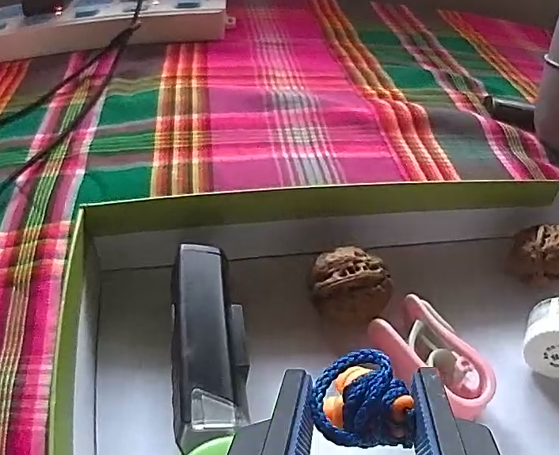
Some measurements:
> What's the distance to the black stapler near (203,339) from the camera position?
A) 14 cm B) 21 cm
A) 14 cm
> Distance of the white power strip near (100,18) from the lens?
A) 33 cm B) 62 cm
A) 33 cm
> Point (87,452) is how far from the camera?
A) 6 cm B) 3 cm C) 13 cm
C) 13 cm
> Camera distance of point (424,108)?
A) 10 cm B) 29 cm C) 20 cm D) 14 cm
B) 29 cm
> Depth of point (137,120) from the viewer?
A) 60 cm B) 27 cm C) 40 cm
B) 27 cm
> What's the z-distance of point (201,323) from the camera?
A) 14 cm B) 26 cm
A) 14 cm
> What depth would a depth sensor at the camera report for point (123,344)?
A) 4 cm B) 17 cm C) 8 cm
B) 17 cm
